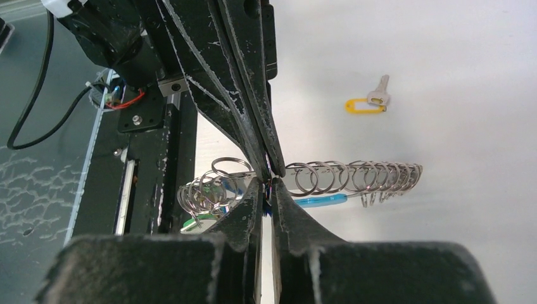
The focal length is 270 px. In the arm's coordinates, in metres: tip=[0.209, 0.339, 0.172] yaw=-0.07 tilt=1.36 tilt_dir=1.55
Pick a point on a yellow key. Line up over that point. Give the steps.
Yellow key: pixel (368, 102)
Where the gripper would land: (267, 183)
Gap right in the picture ≈ 0.096 m
Gap up in the picture ≈ 0.162 m
Picture right, in the arm's axes = (cos(yaw), sin(yaw)) = (cos(-0.07), sin(-0.07)) = (0.998, -0.070)
Picture up, in the arm's axes = (-sin(yaw), cos(yaw)) = (0.070, 0.998)
Move = gap right × picture right + gap up × picture up = 0.096 × (0.998, -0.070) + 0.162 × (0.070, 0.998) = (0.107, 0.155) m
Goal = tip + move = (0.209, 0.339) + (0.107, 0.155) = (0.316, 0.494) m
Length of the move = √(0.107² + 0.155²) = 0.188 m
Already lined up (within 0.02 m)? 0.188 ≥ 0.02, so no
